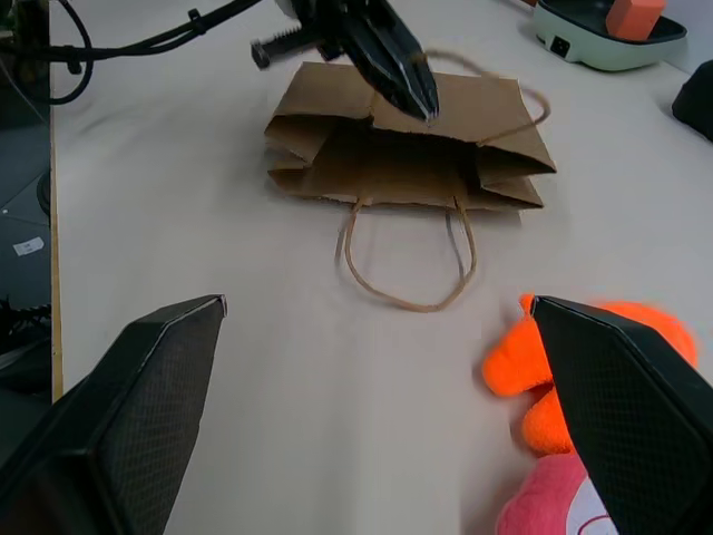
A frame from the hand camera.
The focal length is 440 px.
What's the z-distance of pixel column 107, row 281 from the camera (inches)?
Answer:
I'd say 10.8 in.
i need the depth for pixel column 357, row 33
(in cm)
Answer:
Roughly 23.3 cm from the viewpoint.
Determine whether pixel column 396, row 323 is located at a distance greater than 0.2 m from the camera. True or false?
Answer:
true
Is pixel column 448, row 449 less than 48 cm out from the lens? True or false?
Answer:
true
